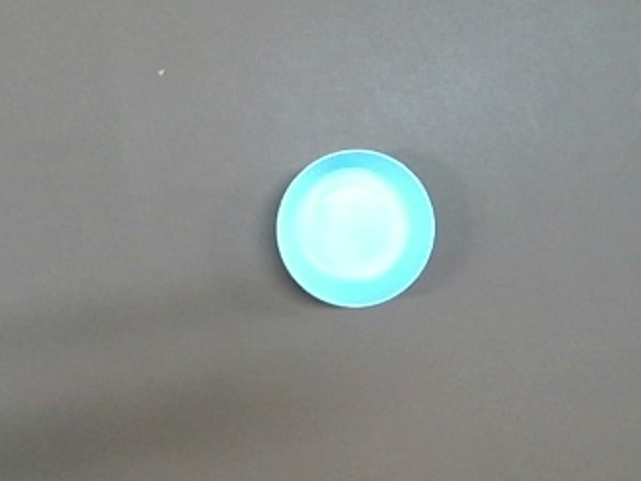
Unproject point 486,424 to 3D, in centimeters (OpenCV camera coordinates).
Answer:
(13.8, 15.4, 62.2)

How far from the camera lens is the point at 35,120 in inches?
23.38

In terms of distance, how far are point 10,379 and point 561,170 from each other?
19.11 inches

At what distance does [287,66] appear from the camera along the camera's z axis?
59.5 cm

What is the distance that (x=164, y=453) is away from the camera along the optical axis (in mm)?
619

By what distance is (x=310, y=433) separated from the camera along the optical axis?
0.621 meters

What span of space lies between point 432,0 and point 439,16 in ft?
0.044

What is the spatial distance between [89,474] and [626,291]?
0.473 metres

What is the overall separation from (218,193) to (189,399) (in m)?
0.174

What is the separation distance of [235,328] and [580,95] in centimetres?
33.2

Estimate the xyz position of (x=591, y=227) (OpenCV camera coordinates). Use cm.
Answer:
(21.8, -1.0, 61.1)

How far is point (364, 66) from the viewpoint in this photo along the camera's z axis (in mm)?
596

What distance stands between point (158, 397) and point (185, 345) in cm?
5.1

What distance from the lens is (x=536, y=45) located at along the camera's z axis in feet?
1.960

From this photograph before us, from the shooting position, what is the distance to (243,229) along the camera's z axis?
60.5cm

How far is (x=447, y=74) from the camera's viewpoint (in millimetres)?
598

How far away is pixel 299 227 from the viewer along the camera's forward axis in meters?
0.588

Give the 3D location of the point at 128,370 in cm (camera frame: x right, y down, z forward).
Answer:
(-16.1, 10.9, 61.3)
